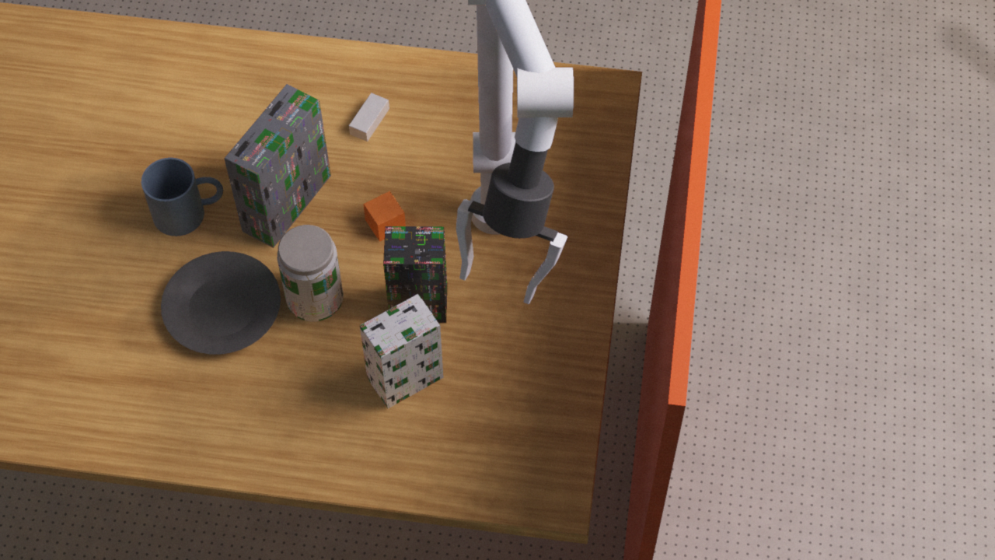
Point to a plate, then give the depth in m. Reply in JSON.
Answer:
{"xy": [221, 302], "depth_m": 2.462}

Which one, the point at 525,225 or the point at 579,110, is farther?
the point at 579,110

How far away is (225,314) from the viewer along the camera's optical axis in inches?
96.54

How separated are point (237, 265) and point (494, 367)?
42.1 centimetres

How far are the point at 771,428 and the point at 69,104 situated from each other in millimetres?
1499

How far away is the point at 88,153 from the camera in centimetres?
260.8

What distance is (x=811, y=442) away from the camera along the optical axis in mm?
3266

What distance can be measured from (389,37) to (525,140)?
1.879 metres

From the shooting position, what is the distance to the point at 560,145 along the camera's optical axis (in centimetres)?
261.5

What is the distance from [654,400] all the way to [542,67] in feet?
2.164

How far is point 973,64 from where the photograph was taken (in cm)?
375.3

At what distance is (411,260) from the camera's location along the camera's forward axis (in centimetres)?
230.8

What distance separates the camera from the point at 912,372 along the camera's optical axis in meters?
3.347

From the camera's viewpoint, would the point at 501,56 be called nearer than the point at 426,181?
Yes

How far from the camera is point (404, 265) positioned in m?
2.308

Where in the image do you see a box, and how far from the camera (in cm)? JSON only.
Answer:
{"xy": [417, 267], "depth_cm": 231.2}

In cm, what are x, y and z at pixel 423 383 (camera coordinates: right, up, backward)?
(-10.7, -14.9, -237.8)

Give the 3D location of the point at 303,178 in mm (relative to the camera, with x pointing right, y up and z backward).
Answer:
(-293, 153, -2496)

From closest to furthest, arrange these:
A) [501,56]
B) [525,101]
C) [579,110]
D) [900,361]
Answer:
1. [525,101]
2. [501,56]
3. [579,110]
4. [900,361]
